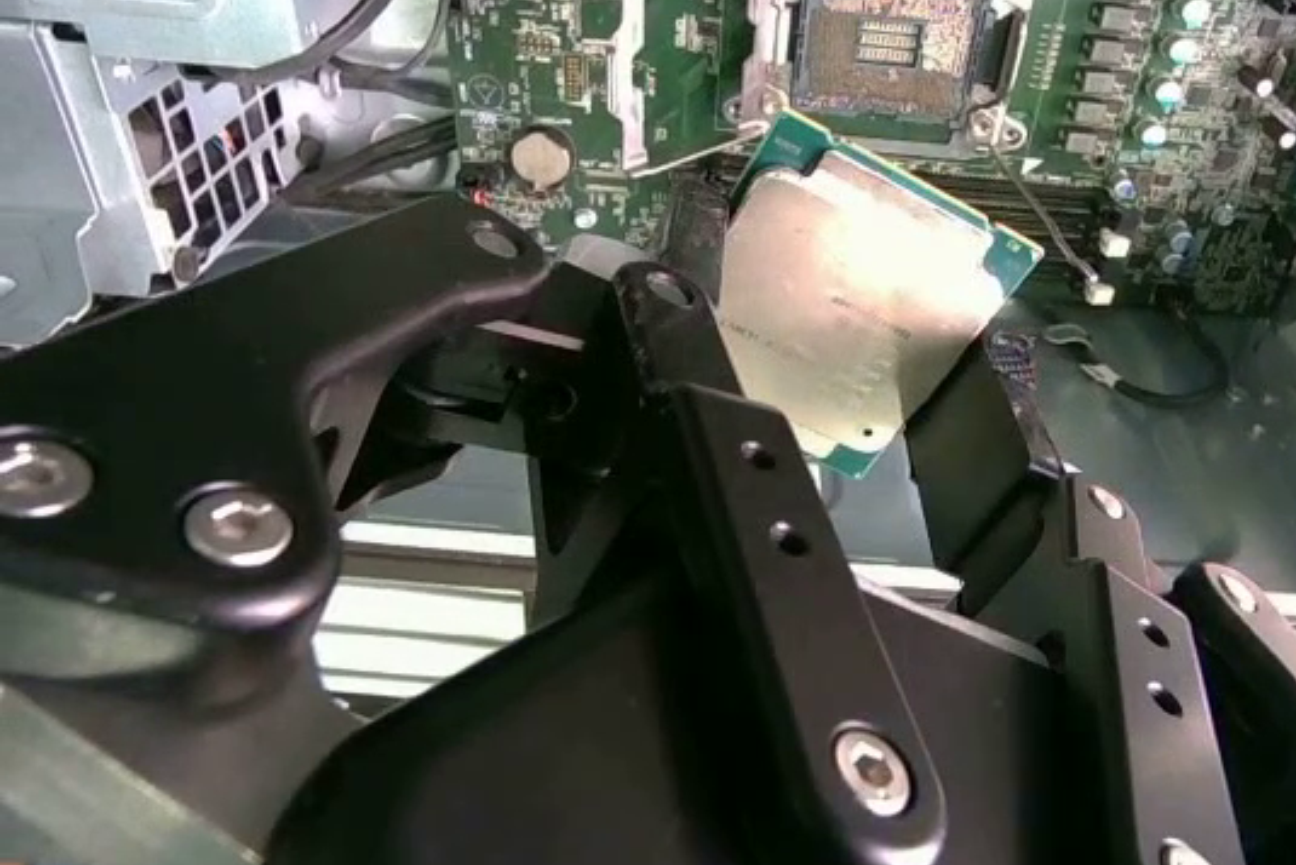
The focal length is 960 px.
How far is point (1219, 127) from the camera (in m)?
0.322
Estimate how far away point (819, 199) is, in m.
0.141
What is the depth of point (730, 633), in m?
0.072
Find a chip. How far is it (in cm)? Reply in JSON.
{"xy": [858, 291], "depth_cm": 14.6}
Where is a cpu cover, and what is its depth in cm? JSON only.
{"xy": [686, 59], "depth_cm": 31.4}
